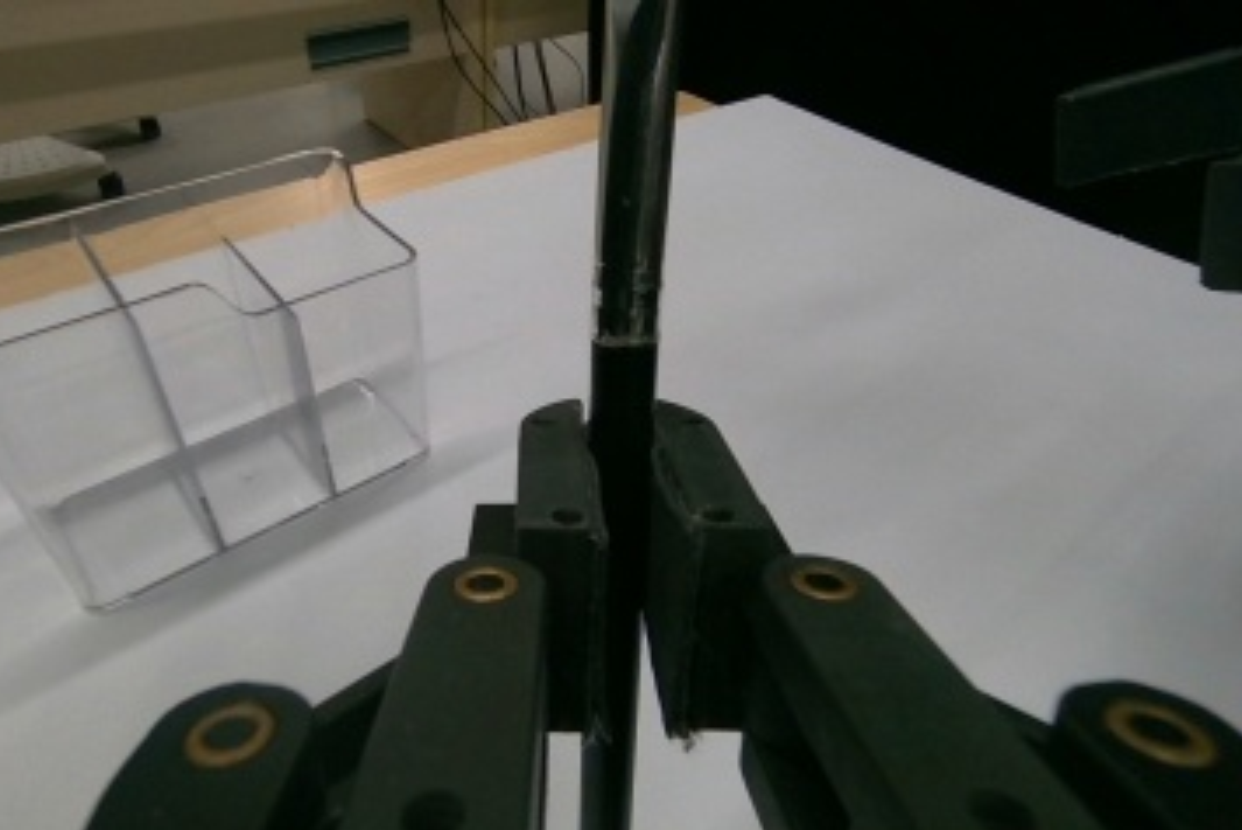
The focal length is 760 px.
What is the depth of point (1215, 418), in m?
0.319
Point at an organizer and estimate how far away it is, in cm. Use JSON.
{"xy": [166, 369], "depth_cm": 20.4}
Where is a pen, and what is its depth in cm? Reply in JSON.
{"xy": [624, 404], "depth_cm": 8.2}
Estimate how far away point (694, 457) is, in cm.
8.6
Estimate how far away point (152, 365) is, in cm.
19.7
